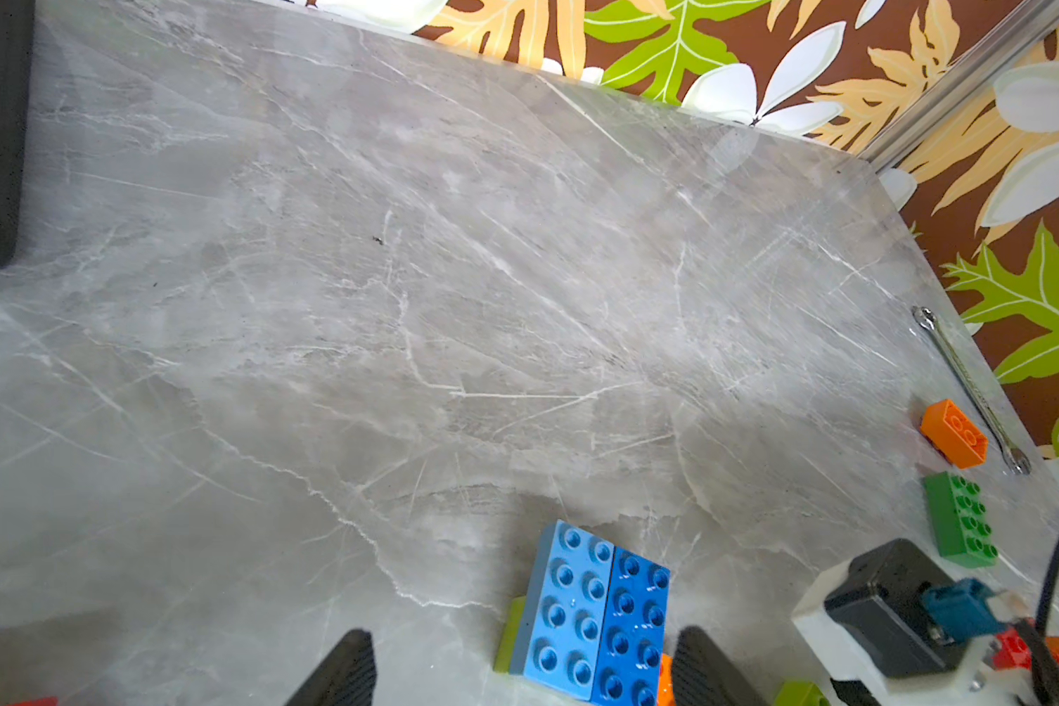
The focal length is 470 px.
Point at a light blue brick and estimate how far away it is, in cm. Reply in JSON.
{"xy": [571, 574], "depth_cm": 21.2}
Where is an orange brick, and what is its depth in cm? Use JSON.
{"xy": [946, 425], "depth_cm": 40.9}
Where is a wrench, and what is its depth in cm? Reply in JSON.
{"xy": [1016, 460], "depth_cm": 46.2}
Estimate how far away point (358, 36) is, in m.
0.365
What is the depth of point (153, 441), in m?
0.210
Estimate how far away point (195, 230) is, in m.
0.256
